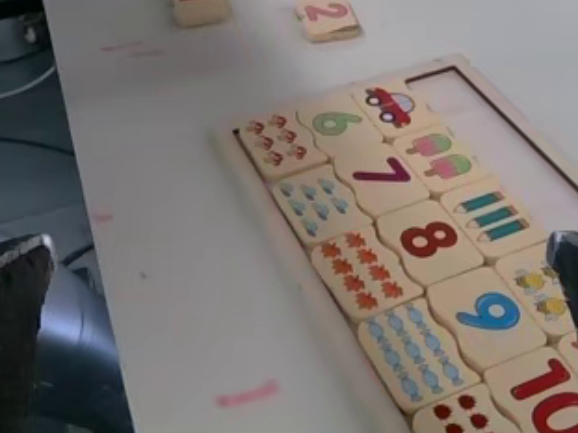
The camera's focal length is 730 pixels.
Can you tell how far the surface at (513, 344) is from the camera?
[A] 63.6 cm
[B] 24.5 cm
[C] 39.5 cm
[B] 24.5 cm
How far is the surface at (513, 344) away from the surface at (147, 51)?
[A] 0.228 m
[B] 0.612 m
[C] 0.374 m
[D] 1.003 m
[A] 0.228 m
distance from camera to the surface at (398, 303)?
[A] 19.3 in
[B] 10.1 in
[B] 10.1 in
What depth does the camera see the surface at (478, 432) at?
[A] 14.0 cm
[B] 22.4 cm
[B] 22.4 cm
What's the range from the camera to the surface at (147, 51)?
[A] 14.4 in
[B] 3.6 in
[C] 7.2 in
[A] 14.4 in
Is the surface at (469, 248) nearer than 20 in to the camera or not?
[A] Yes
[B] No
[A] Yes
